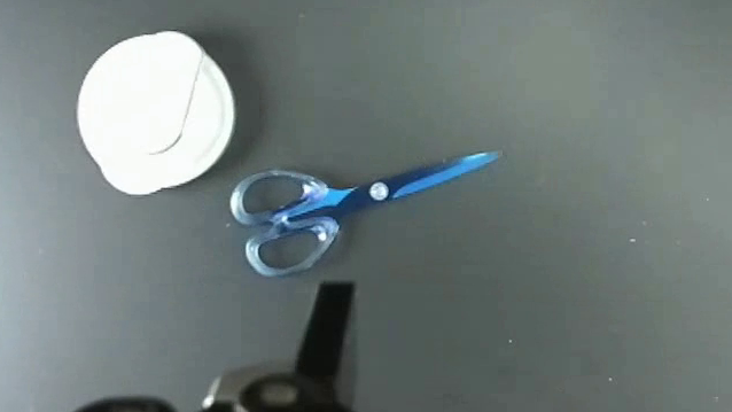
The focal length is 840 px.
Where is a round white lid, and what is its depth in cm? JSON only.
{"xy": [156, 111], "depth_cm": 47.9}
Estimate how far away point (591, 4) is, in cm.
50.5
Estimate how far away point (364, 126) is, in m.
0.501
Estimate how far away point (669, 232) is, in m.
0.511
